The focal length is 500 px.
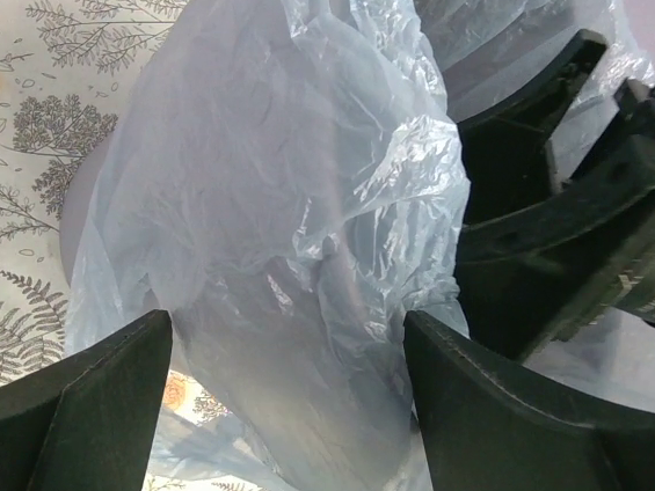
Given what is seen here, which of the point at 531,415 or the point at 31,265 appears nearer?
the point at 531,415

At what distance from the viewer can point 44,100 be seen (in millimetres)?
322

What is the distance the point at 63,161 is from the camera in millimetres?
327

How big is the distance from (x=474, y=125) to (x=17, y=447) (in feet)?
0.678

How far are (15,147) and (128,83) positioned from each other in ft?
0.318

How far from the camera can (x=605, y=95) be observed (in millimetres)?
267

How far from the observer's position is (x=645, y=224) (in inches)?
5.07

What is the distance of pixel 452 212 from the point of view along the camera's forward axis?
13.0 centimetres

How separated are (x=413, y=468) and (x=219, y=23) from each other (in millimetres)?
124

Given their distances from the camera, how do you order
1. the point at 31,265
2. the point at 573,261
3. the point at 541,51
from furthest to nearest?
the point at 31,265 → the point at 541,51 → the point at 573,261

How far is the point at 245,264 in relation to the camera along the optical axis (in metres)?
0.120

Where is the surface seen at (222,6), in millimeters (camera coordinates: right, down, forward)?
(-26, -58, 120)

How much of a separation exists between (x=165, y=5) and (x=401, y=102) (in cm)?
35.3

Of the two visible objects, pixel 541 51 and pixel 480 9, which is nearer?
pixel 480 9

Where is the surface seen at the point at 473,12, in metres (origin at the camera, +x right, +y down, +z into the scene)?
(0.068, -0.109, 0.236)

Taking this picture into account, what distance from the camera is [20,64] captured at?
313mm

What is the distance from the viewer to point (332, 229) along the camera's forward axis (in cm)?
11.4

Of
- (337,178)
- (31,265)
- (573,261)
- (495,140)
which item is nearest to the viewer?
(337,178)

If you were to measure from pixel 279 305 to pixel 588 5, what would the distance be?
8.81 inches

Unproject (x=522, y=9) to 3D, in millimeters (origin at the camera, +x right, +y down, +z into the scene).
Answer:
(91, -110, 239)

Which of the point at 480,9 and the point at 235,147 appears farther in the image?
the point at 480,9

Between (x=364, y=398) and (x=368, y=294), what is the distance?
0.027 metres

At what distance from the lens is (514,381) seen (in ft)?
0.297
